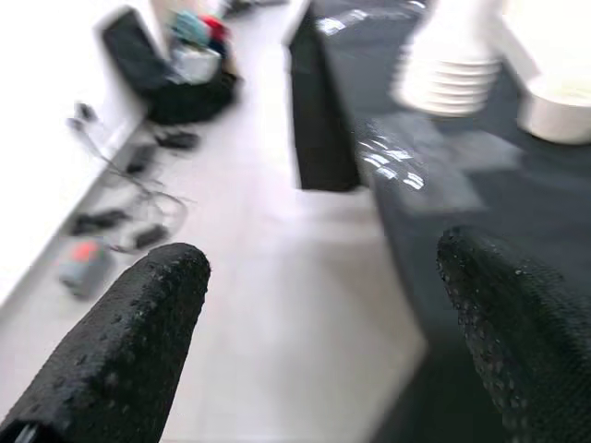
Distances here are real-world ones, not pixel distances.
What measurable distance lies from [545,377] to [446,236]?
0.135ft

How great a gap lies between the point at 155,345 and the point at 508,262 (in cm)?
7.1

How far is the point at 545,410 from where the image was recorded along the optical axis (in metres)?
0.063

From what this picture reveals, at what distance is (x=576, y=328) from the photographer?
0.060 metres

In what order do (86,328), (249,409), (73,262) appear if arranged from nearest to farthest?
(86,328) → (249,409) → (73,262)

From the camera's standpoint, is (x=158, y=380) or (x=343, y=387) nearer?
(x=158, y=380)

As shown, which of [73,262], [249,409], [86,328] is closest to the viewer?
[86,328]

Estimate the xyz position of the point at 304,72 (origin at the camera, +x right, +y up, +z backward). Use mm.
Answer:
(10, 358, -910)

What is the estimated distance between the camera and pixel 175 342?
0.252 feet

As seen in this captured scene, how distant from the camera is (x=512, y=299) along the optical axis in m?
0.071

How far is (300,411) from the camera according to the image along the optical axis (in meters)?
0.826

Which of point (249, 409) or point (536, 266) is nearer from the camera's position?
point (536, 266)

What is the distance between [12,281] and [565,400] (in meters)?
1.377

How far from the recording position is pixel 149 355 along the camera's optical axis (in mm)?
65

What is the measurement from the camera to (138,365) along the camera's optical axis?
2.46 inches

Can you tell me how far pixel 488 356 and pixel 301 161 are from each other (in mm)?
1096

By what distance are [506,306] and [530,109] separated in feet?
1.110

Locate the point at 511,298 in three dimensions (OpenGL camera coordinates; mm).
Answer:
(40, -15, -71)

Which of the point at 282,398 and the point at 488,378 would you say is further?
the point at 282,398

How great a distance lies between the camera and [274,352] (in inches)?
36.16

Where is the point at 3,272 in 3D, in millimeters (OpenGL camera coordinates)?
(-856, -152, -1080)

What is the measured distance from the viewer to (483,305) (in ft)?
0.256

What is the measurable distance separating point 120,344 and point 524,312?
7.0 centimetres
